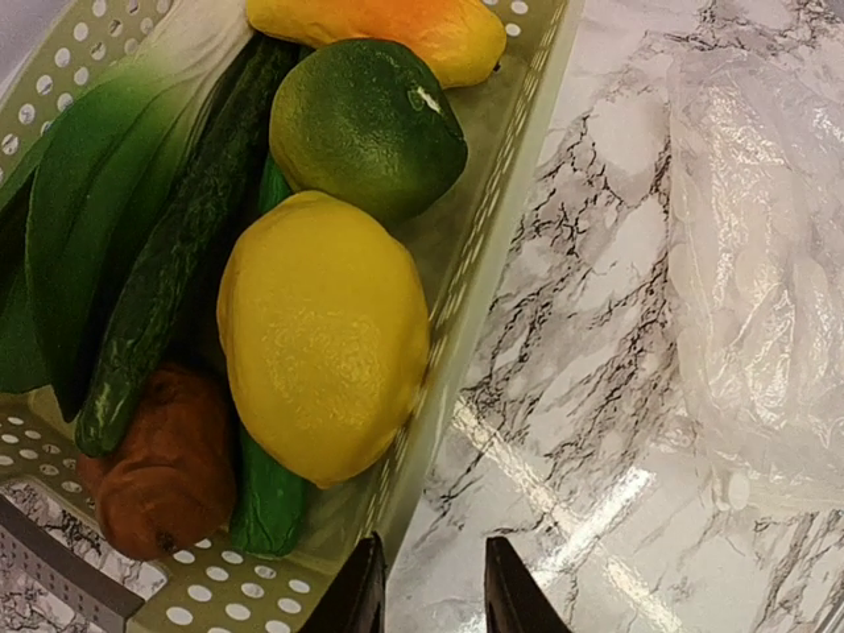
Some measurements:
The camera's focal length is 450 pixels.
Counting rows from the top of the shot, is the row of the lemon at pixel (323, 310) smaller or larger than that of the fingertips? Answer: smaller
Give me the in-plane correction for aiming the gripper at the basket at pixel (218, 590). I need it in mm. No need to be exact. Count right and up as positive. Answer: (-76, -50)
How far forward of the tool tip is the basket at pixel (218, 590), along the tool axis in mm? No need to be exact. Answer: 13
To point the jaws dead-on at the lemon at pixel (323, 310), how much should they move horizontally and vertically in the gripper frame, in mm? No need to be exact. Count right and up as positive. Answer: (-28, 45)
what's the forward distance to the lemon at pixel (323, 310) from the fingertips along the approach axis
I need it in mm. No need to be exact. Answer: 39
